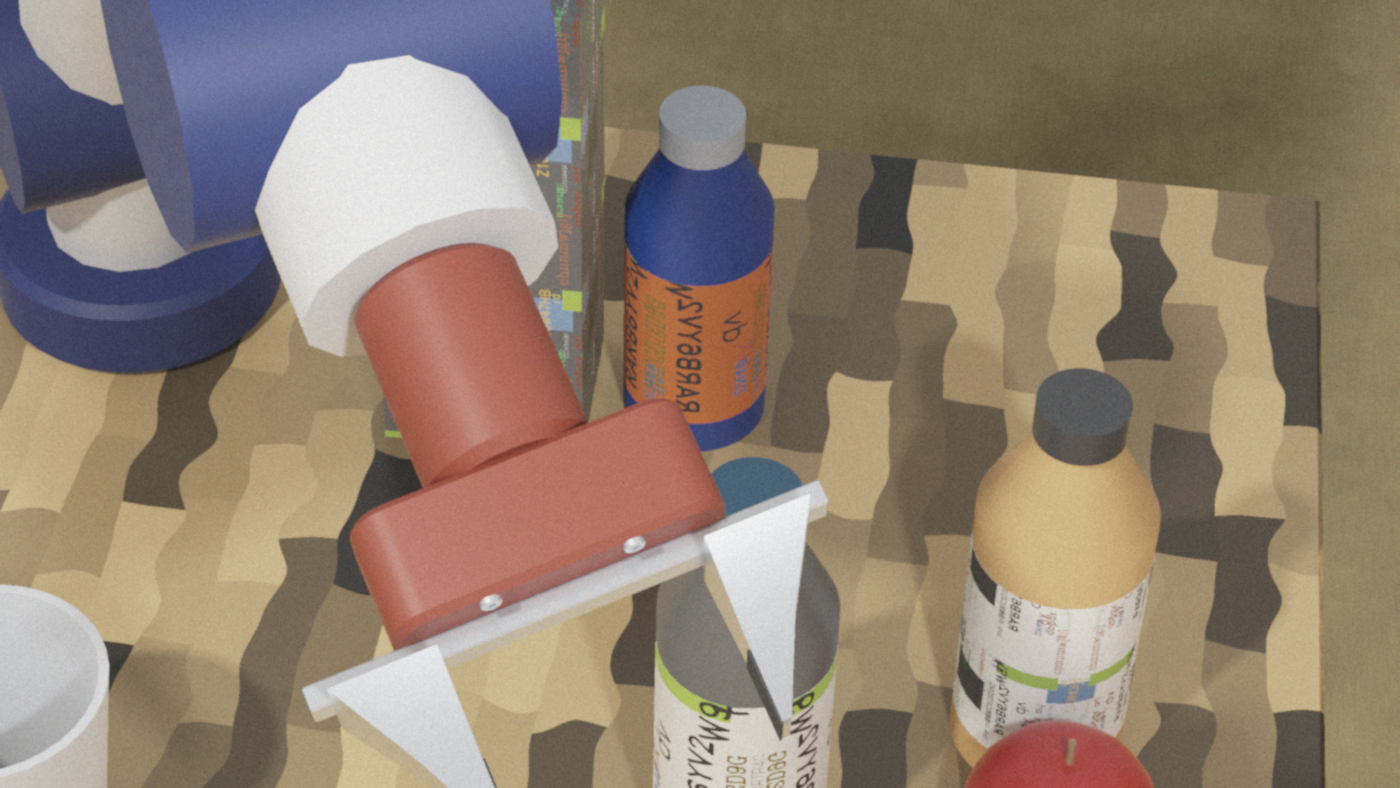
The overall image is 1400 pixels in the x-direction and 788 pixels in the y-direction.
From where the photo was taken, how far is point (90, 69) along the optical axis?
1.105 meters

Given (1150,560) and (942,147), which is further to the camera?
(942,147)

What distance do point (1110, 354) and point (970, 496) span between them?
9.6 cm

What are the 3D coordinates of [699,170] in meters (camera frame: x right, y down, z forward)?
(0.000, -0.077, 1.098)

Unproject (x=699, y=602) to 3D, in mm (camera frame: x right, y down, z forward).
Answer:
(0, 63, 952)

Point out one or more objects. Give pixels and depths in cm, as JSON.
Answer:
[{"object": "bottle", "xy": [699, 270], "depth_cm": 111.2}]

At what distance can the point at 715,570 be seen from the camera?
0.699m

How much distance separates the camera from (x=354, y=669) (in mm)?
695

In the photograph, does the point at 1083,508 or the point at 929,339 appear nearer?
the point at 1083,508

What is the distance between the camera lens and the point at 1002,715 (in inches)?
41.14

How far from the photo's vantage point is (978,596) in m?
1.022

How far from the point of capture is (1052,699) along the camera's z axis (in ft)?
3.385

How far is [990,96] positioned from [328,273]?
1.604m

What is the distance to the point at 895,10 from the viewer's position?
2.346 metres

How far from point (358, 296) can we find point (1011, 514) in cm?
32.7

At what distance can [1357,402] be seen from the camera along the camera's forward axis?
2063 mm

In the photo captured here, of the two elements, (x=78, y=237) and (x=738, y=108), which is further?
(x=78, y=237)

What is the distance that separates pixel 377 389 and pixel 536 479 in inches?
19.87
